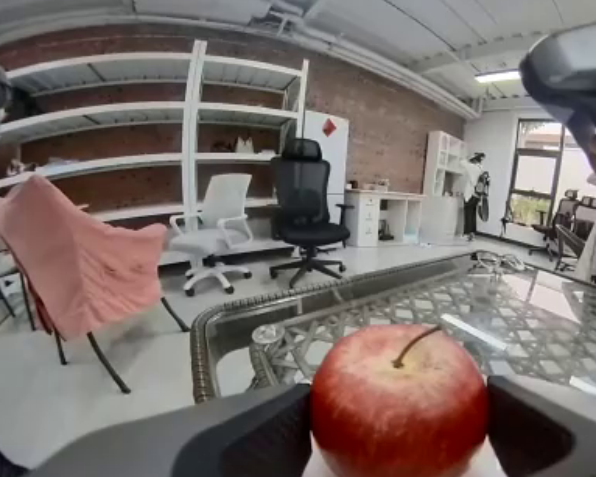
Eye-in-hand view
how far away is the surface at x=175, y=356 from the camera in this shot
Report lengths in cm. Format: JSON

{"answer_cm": 103.2}

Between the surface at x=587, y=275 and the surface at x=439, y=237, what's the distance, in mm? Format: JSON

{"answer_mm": 2537}

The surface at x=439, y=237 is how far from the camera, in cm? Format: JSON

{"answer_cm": 324.6}

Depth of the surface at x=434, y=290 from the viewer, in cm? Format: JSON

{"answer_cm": 27.6}

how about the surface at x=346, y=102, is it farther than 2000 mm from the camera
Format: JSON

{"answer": true}

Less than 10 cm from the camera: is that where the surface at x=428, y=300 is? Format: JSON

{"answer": false}

